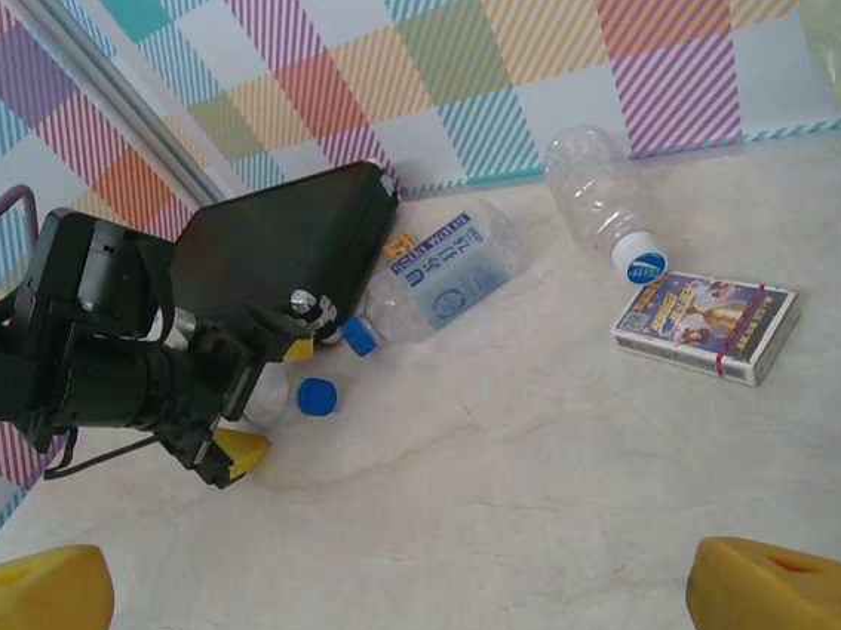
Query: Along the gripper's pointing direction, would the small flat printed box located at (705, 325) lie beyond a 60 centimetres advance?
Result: no
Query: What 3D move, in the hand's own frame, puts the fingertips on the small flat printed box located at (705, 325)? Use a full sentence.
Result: The TCP reaches the small flat printed box located at (705, 325) after a tool-frame translation of 19 centimetres right, 7 centimetres down and 25 centimetres forward.
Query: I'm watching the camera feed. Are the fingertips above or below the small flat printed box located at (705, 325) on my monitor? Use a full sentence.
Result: The fingertips appear below the small flat printed box located at (705, 325) in the picture.
